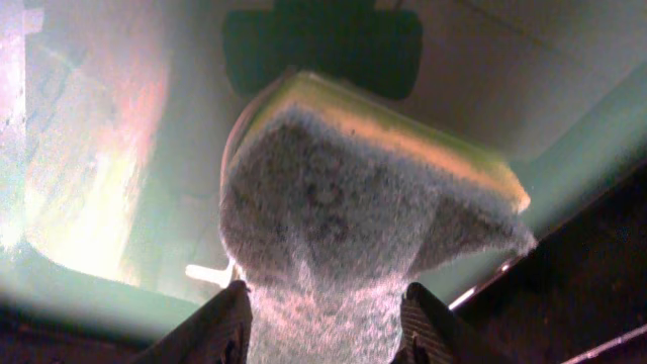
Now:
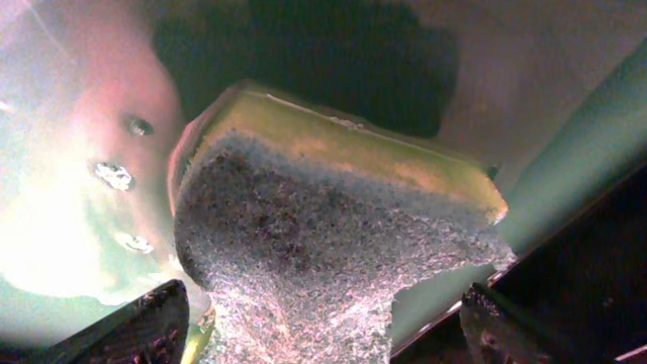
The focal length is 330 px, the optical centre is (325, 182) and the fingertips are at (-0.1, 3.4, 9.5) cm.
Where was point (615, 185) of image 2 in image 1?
[616, 182]
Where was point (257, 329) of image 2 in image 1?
[283, 302]
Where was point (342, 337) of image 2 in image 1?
[359, 314]
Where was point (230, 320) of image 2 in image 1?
[261, 293]
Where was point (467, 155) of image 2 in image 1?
[491, 146]
